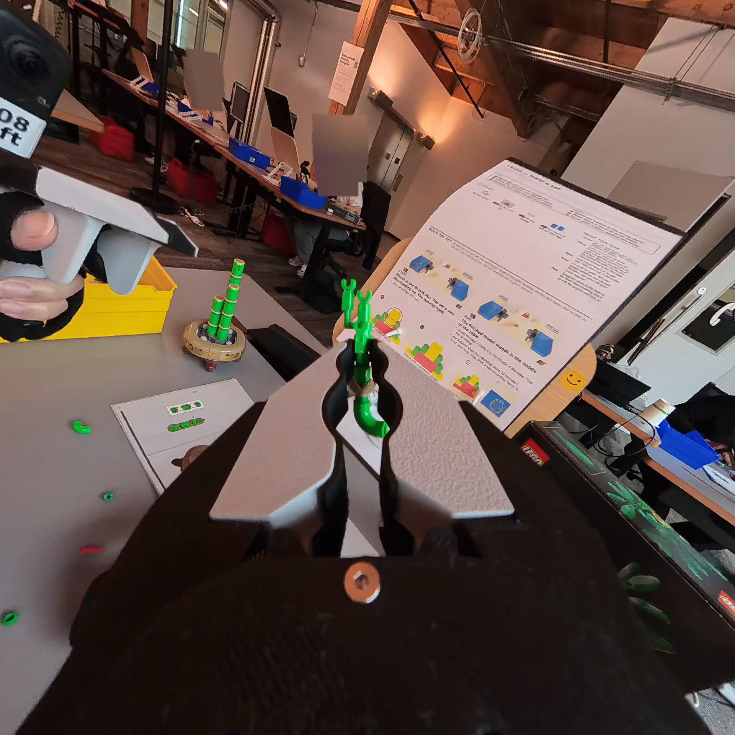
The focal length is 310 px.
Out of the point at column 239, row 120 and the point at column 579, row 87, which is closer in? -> the point at column 239, row 120
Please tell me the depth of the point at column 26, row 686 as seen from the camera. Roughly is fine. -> 0.2 m
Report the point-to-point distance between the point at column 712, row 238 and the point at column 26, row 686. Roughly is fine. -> 4.9 m
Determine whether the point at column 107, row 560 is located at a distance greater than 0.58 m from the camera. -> no
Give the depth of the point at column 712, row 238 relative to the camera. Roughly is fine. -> 3.1 m
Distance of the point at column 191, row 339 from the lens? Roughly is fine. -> 0.5 m
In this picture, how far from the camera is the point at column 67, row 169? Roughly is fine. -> 2.6 m
